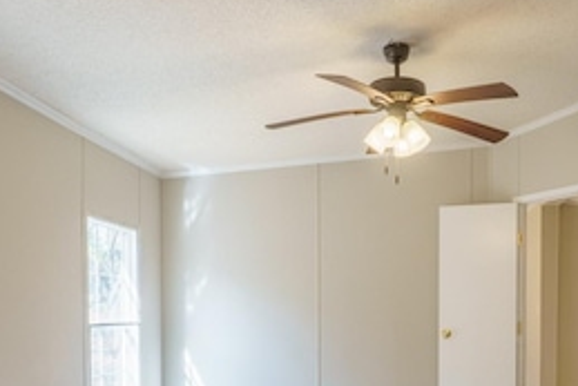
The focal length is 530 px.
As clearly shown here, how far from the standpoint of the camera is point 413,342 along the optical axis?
4341 millimetres

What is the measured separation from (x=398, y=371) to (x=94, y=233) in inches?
104

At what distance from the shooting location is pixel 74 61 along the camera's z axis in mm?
3339

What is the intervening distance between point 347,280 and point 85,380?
212 centimetres

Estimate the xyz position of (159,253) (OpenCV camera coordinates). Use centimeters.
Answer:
(-112, 62, 522)

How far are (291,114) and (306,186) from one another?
108cm

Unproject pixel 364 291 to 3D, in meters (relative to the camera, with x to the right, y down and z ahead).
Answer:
(0.69, 0.88, 4.57)

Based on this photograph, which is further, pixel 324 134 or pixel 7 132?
pixel 324 134

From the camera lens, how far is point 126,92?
372 cm

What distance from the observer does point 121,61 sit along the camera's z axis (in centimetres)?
331

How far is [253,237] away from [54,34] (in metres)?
2.37

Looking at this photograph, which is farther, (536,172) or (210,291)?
(210,291)

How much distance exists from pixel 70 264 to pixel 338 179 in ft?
7.14

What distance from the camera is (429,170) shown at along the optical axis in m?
4.62

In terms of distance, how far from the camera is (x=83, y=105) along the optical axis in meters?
3.96

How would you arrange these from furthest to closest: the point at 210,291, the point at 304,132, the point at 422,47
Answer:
the point at 210,291 > the point at 304,132 > the point at 422,47

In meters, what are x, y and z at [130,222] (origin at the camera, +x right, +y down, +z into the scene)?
(-1.23, 0.31, 4.81)

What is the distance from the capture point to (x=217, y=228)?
5119 mm

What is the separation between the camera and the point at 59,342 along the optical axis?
3.74m

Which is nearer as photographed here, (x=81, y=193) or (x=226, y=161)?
(x=81, y=193)

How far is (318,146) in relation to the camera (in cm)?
456

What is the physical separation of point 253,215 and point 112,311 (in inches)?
55.3

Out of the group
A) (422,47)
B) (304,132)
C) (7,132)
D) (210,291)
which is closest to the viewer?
(422,47)
